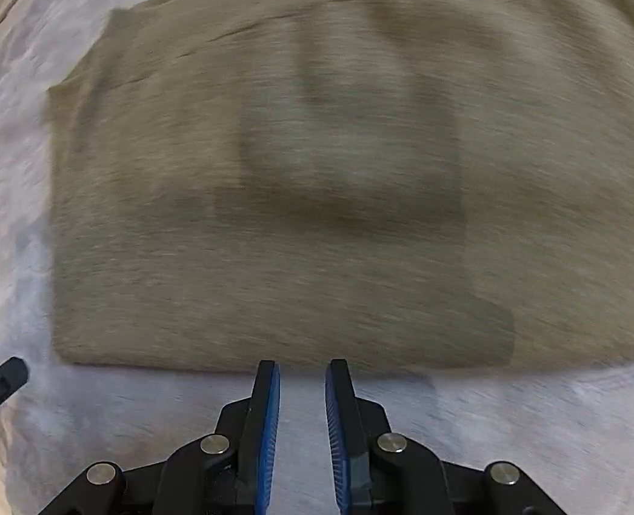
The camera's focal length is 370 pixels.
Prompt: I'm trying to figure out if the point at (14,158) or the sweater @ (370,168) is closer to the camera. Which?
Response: the sweater @ (370,168)

